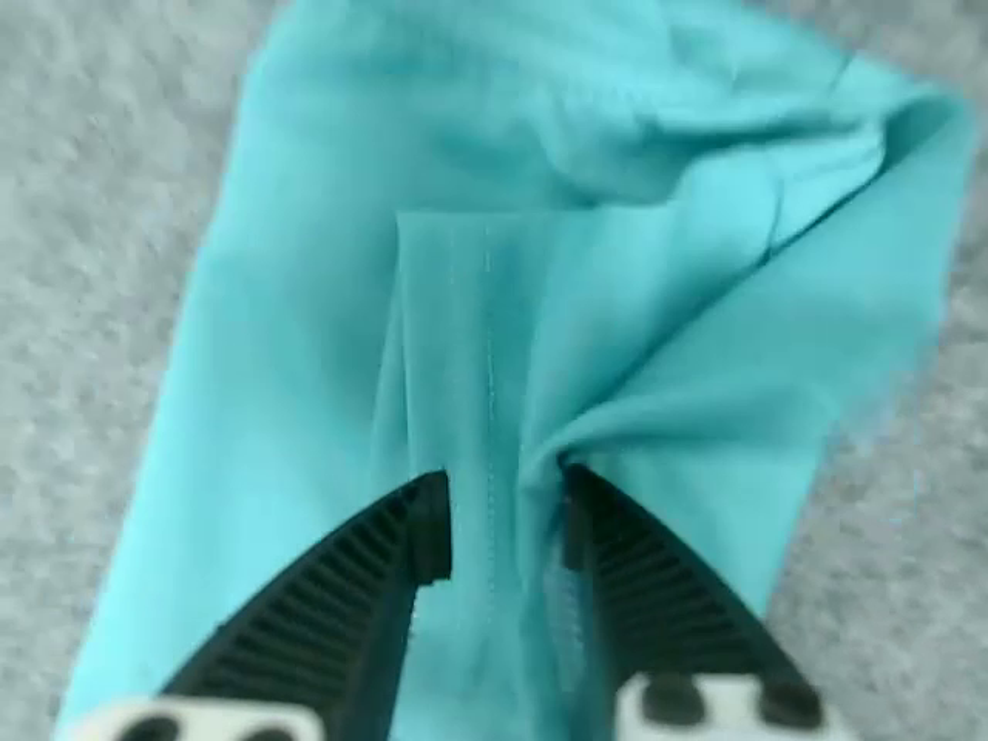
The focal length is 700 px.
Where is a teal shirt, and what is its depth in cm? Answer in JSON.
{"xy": [680, 402], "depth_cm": 12.8}
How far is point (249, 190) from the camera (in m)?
0.14
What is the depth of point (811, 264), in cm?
12.5
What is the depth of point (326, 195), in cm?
14.1
